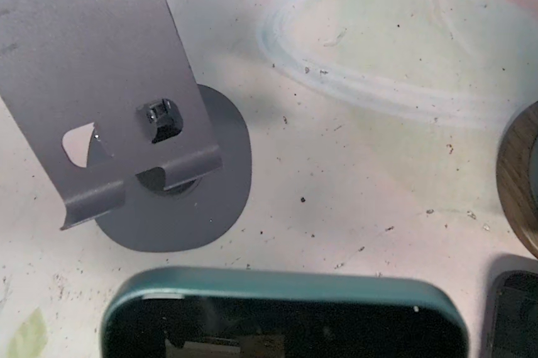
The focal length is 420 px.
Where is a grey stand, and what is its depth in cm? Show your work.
Position in the image: (70, 28)
Edges: (20, 127), (181, 44)
Apparent span = sqrt((181 - 20)**2 + (127 - 44)**2) = 181 px
Physical span ~ 5.9 cm
Distance from the camera = focal length * physical span / apparent span = 420 * 5.9 / 181 = 13.7 cm
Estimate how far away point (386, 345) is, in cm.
8.0
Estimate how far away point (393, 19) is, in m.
0.240
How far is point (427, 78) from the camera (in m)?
0.232
